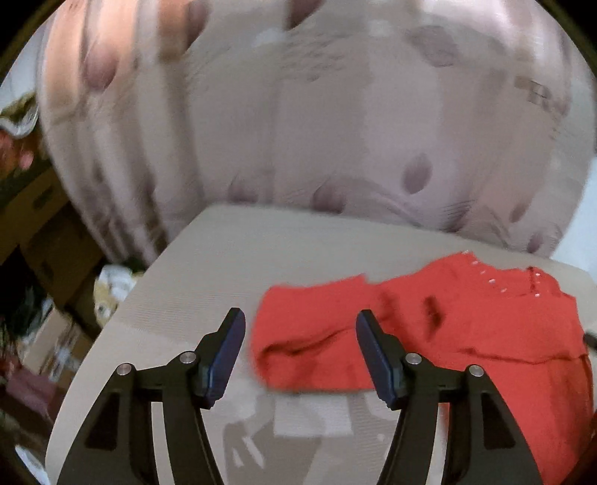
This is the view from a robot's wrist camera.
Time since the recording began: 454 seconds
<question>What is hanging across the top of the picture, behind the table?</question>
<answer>A patterned curtain</answer>
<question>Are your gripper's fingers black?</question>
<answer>Yes, your gripper's fingers are black.</answer>
<question>Of the beige table seen at 231,261 and the small red shirt seen at 466,328, is the latter farther from the camera? (yes/no)</question>
<answer>no</answer>
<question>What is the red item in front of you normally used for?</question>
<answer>It is normally worn as clothing.</answer>
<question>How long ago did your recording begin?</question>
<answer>Your recording began 454 seconds ago.</answer>
